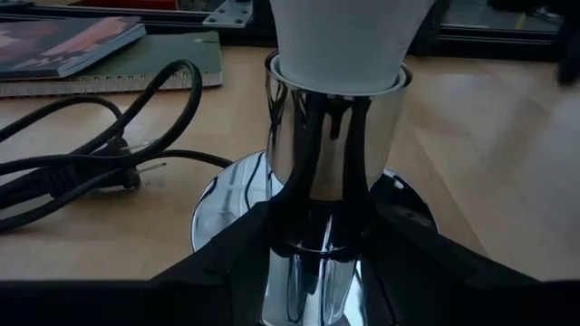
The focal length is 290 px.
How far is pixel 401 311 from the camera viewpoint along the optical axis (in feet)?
0.268

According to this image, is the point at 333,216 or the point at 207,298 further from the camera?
the point at 333,216

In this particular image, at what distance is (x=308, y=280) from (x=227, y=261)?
4.3cm

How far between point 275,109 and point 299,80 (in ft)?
0.036

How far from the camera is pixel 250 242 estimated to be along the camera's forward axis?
0.075 metres

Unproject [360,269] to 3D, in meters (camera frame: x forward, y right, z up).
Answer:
(0.102, 0.024, -0.037)

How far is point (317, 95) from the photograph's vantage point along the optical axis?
72 mm

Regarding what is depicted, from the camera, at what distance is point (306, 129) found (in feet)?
0.254

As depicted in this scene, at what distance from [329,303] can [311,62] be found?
3.03 inches

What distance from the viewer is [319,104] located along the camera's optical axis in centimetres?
7.3

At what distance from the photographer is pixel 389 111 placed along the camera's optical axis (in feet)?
0.253

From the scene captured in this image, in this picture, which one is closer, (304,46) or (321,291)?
(304,46)

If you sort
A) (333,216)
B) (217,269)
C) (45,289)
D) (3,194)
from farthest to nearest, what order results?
(3,194), (333,216), (217,269), (45,289)

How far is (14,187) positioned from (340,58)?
0.613ft

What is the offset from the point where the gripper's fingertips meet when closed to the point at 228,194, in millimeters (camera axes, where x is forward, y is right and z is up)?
(15, -37, 6)

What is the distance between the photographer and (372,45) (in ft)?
0.214

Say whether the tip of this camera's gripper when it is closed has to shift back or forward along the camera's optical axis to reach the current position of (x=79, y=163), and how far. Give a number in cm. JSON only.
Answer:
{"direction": "forward", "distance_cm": 4.9}

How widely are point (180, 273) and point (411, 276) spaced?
0.056 m

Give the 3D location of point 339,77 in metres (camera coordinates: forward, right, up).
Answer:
(0.070, 0.011, 0.021)

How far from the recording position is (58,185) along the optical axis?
0.157 meters

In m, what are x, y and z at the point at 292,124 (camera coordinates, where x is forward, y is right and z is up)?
(0.079, 0.000, 0.011)

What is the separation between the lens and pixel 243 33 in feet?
1.275

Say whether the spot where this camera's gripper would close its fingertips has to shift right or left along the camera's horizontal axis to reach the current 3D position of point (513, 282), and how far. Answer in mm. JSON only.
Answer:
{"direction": "right", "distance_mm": 32}

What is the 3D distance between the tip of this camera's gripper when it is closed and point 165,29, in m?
0.384

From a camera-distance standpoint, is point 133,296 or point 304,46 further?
point 304,46

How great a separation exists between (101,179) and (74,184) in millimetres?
14

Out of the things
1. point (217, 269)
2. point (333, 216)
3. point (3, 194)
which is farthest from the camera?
point (3, 194)
